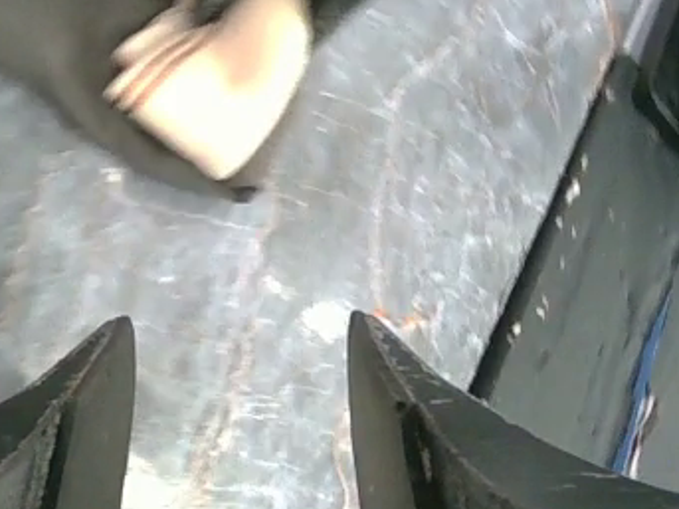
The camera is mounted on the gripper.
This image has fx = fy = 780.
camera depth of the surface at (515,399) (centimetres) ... 25.9
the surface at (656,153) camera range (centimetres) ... 35.7
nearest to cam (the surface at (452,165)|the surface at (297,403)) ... surface at (297,403)
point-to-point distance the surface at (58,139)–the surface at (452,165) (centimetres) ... 13.9
